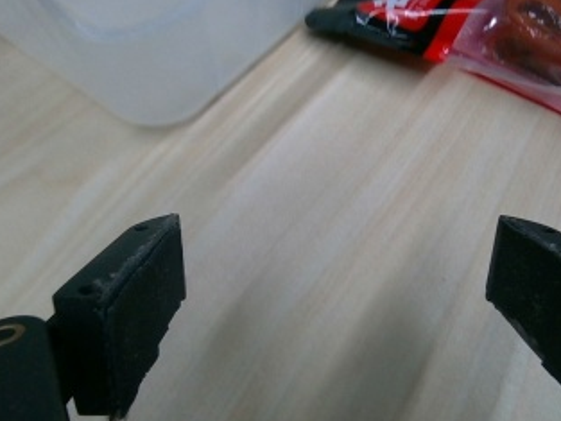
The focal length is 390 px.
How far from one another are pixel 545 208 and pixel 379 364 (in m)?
0.086

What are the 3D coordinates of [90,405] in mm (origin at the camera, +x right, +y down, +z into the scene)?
(-32, 33, 67)

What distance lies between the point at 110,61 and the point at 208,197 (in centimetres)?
5.3

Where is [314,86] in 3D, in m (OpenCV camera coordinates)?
(0.015, -0.053, 0.168)

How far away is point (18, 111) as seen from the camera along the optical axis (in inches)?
6.49

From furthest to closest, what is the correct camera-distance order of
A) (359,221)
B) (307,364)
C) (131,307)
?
1. (359,221)
2. (307,364)
3. (131,307)

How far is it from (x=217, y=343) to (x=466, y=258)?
0.286 feet

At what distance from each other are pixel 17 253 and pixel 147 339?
0.088m

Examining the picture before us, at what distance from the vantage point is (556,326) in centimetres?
7.2

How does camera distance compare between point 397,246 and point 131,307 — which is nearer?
point 131,307

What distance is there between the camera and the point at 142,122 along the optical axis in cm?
15.0

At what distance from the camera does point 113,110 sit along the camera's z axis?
0.155 m

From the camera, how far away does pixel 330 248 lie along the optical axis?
134 millimetres

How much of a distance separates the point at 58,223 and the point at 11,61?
0.293ft

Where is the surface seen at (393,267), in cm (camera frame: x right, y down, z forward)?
(3.8, 1.9, 12.9)

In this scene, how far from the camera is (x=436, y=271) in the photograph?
12.8 cm

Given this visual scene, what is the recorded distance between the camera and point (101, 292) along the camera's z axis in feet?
0.213

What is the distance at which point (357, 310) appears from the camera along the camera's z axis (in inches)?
4.86

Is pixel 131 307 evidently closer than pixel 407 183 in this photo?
Yes

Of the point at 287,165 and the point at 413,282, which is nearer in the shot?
the point at 413,282

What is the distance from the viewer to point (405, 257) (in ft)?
0.430

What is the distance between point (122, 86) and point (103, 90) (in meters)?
0.028

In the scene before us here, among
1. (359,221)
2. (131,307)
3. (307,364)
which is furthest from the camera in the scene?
(359,221)
